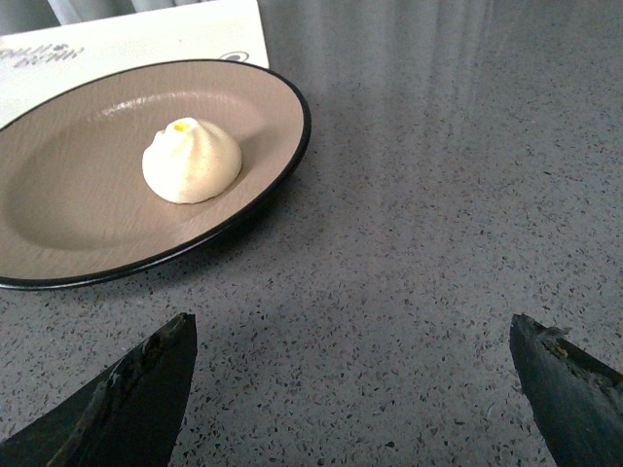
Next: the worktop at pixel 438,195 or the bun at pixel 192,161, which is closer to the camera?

bun

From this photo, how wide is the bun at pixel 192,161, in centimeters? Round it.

5

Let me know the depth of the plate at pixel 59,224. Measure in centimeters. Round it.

23

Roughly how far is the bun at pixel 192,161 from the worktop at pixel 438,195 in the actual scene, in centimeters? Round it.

15

